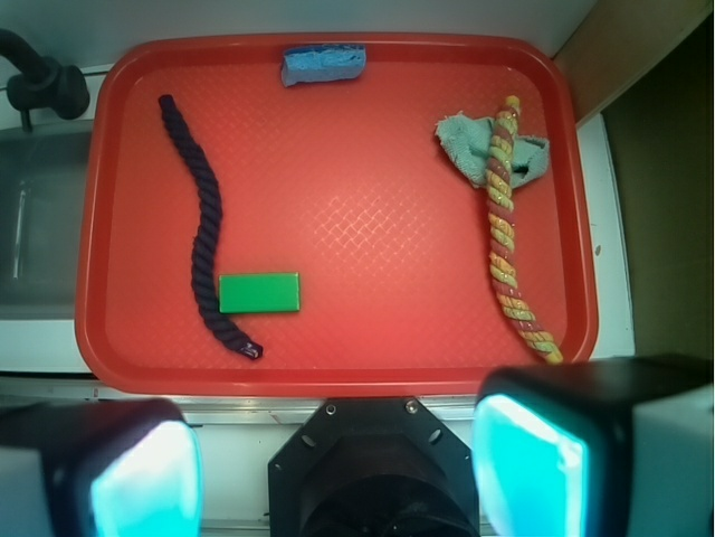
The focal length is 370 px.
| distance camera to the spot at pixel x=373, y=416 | 10.7 inches |
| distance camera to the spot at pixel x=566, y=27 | 11.5 inches |
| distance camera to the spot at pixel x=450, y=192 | 12.2 inches |
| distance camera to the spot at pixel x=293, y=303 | 11.2 inches |
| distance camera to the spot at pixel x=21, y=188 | 12.1 inches |
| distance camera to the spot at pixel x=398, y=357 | 11.5 inches |
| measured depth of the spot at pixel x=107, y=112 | 12.1 inches |
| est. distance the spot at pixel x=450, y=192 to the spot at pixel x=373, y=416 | 7.5 inches |
